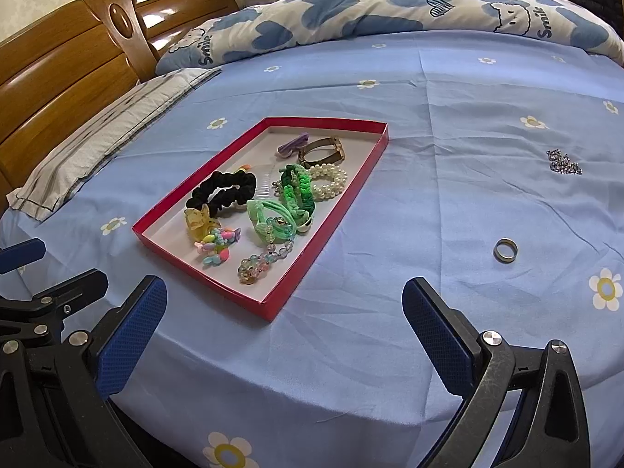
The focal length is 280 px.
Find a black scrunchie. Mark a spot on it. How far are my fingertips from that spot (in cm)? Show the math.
Where the fingertips would meet: at (285, 274), depth ≈ 12.9 cm
Black scrunchie: at (239, 194), depth ≈ 32.0 cm
Ahead = object depth - fingertip depth = 32.0 - 12.9 = 19.1 cm
Right of the fingertips ≈ -5.0 cm
Down from the fingertips ≈ -3.8 cm
Distance = sqrt(ahead^2 + right^2 + down^2) = sqrt(19.1^2 + (-5.0)^2 + (-3.8)^2) = 20.1 cm
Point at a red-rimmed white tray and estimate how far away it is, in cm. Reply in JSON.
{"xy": [162, 230], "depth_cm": 33.4}
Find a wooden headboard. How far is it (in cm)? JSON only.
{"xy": [91, 44], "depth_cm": 83.6}
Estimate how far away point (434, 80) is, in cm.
46.8
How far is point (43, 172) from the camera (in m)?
0.560
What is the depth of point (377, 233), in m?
0.250
